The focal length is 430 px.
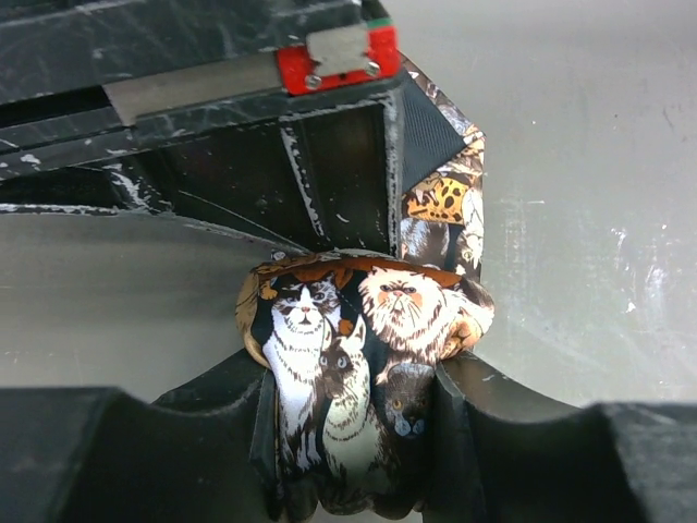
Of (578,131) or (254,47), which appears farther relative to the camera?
(578,131)

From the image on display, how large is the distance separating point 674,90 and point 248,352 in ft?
0.695

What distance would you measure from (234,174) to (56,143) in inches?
1.41

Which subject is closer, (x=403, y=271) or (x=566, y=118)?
(x=403, y=271)

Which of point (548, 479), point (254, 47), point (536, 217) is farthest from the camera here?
point (536, 217)

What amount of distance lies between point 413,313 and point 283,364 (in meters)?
0.033

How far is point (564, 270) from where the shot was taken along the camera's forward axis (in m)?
0.165

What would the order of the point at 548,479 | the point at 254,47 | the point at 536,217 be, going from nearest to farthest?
the point at 548,479, the point at 254,47, the point at 536,217

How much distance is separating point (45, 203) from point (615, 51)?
224 mm

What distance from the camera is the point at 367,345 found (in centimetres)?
9.8

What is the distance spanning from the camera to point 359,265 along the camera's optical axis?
0.110 meters

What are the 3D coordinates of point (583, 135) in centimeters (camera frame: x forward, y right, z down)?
(17.8, 9.7, -5.3)

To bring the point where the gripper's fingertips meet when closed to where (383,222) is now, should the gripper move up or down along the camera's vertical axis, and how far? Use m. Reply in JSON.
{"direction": "up", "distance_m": 0.030}

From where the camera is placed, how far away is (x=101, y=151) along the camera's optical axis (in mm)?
80

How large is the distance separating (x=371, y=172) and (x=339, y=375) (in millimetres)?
48

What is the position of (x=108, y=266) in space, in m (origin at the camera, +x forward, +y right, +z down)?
(0.151, -0.088, 0.001)

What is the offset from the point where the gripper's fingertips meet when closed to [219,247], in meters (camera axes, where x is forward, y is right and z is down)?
(0.006, -0.050, -0.024)

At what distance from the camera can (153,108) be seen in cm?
7.3

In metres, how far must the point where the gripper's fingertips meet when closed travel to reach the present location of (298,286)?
0.048

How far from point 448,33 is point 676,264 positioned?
13.5cm

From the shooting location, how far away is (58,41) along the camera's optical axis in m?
0.060

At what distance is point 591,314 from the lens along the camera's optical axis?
0.530ft

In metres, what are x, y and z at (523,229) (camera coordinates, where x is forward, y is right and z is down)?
(0.167, 0.066, -0.013)

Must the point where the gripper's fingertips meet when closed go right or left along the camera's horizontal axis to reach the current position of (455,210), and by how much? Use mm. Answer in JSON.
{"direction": "right", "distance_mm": 32}

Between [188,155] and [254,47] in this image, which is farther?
[188,155]

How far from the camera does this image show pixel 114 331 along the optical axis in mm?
146

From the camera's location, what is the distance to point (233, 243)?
0.156 meters
